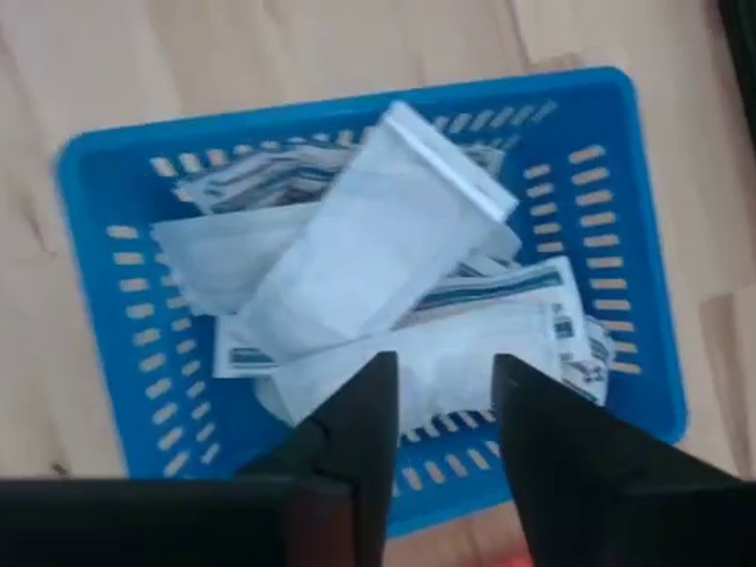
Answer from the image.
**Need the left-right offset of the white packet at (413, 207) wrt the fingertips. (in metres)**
0.007m to the left

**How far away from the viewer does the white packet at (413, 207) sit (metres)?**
about 0.131m

